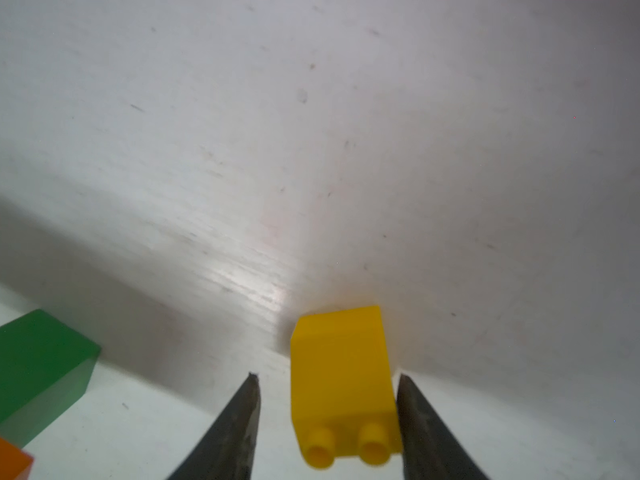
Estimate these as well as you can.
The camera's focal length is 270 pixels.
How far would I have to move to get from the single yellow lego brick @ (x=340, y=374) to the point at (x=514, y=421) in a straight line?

3.4 in

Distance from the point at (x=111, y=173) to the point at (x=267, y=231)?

2.3 in

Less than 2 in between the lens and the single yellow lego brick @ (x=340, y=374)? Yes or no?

No

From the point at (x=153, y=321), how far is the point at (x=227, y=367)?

1.4 in

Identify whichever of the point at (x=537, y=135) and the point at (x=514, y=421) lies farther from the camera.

The point at (x=514, y=421)

